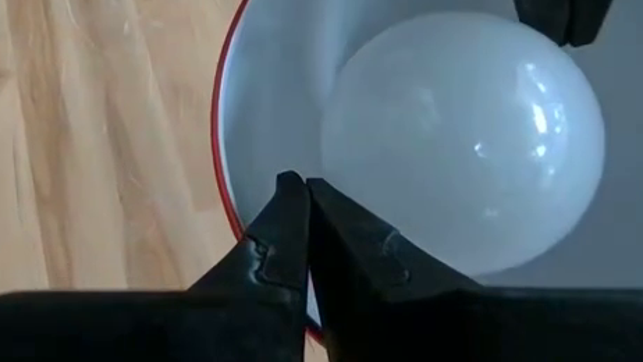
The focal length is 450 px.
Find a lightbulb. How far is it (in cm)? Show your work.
Pixel: (462, 123)
Edges: (357, 52), (583, 213)
Size in pixels = √((583 − 357)² + (213 − 52)²) = 277 px
Actual size ≈ 8.5 cm
Distance = focal length × actual size ÷ size in pixels = 450 × 8.5 ÷ 277 = 13.8 cm
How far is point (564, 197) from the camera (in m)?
0.13
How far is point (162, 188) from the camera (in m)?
0.29
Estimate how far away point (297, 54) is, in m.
0.14
